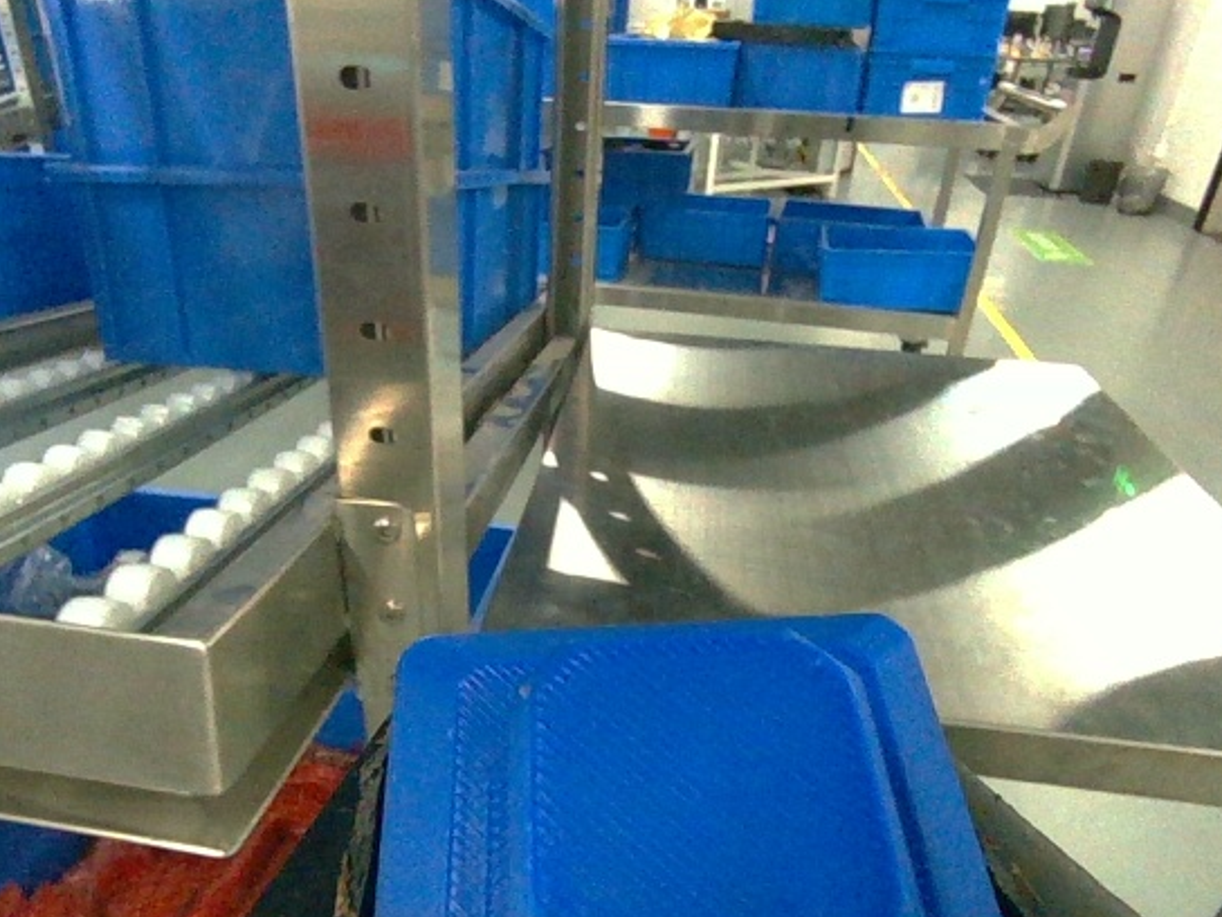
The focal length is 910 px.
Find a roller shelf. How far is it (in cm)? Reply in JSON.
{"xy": [90, 702], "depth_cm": 33.8}
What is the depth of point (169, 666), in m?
0.328
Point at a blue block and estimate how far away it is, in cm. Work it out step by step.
Position in the image: (695, 852)
Endpoints: (380, 832), (976, 832)
Apparent size = 976 - 380 = 596 px
True size ~ 4.4 cm
Distance from the camera = focal length * true size / apparent size = 910 * 4.4 / 596 = 6.7 cm
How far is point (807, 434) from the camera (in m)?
0.828
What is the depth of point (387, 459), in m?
0.421
